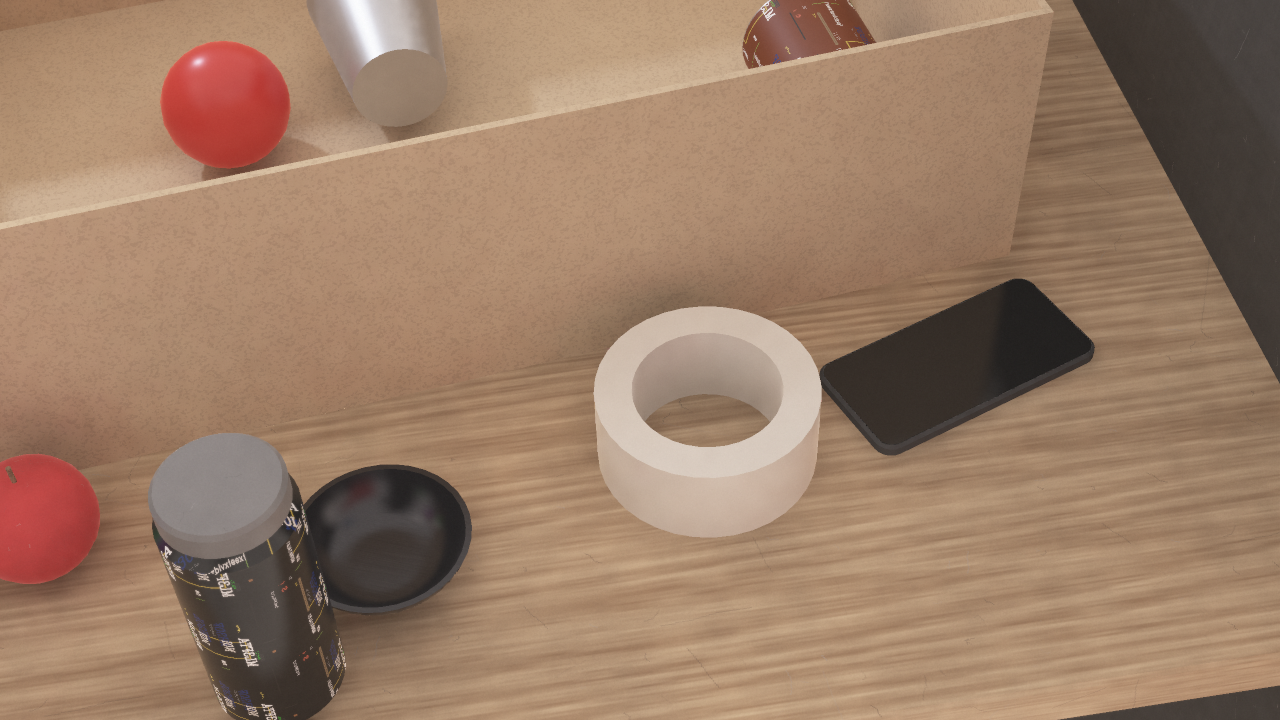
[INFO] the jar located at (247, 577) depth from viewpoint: 71 centimetres
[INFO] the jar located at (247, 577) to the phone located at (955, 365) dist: 40 centimetres
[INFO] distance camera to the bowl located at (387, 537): 87 centimetres
